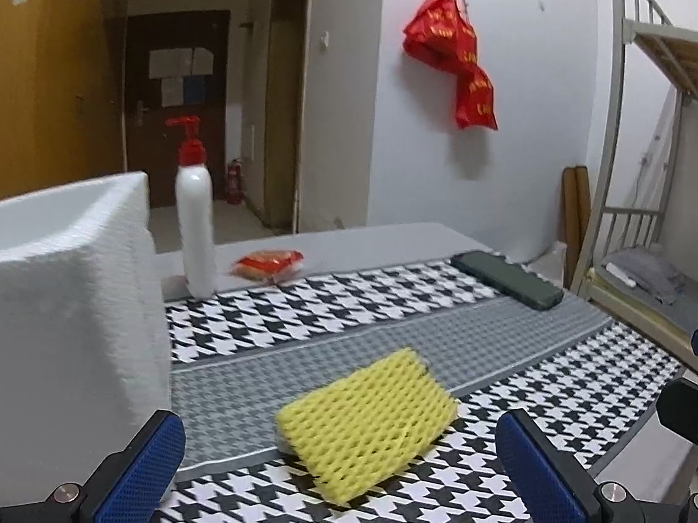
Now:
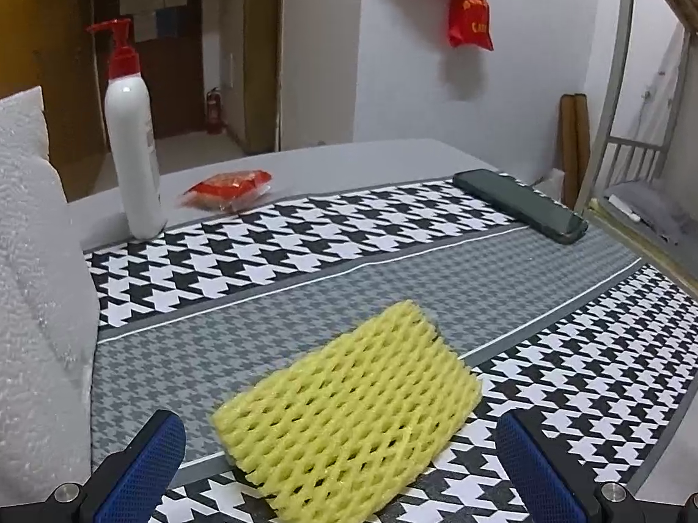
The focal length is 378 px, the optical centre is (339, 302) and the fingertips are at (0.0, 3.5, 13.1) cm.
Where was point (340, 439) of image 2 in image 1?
[359, 432]
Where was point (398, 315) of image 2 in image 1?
[400, 357]
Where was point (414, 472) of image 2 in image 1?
[408, 457]
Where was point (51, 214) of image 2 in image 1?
[153, 272]
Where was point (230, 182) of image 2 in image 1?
[270, 259]
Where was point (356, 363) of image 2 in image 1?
[370, 386]
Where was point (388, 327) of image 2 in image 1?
[393, 364]
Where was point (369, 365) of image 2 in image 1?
[379, 388]
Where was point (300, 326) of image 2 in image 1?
[329, 369]
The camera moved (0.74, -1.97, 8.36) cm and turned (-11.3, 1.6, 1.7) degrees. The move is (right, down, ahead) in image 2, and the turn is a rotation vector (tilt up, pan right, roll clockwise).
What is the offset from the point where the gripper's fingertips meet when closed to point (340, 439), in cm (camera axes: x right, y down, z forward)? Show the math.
Match in image 1: (359, 432)
Lens distortion: small
With the camera's turn undone = (359, 432) rotated by (11.3, -1.6, -1.7) degrees = (350, 352)
Parallax in y = 352 - 439 = -87 px
Pixels from centre = 352 - 302 = 50 px
Depth = (focal length * move down - pixels from centre * move ahead) / parallax = (378 * (-1.97) - 50 * 8.36) / (-87) = (-744.66 - 418) / (-87) = -1162.66 / (-87) = 13.4 cm
Right of the camera ~ 0.0 cm
Down from the camera ~ 5.0 cm
Offset = (right, down, depth) - fingertips = (0.0, 5.0, 13.4) - (0.0, 3.5, 13.1) = (0.0, 1.5, 0.3) cm
Would closing now pinch that exact spot? maybe
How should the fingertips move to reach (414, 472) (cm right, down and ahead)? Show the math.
Match in image 1: (408, 457)
Lens distortion: noticeable, but triangulation still works here
With the camera's turn undone = (408, 457) rotated by (11.3, -1.6, -1.7) degrees = (397, 373)
Parallax in y = 373 - 472 = -99 px
Pixels from centre = 373 - 302 = 71 px
Depth = (focal length * move down - pixels from centre * move ahead) / parallax = (378 * (-1.97) - 71 * 8.36) / (-99) = (-744.66 - 593.56) / (-99) = -1338.22 / (-99) = 13.5 cm
Right of the camera ~ 2.9 cm
Down from the camera ~ 6.6 cm
Offset = (right, down, depth) - fingertips = (2.9, 6.6, 13.5) - (0.0, 3.5, 13.1) = (2.9, 3.1, 0.4) cm
Would closing now pinch that exact spot? no
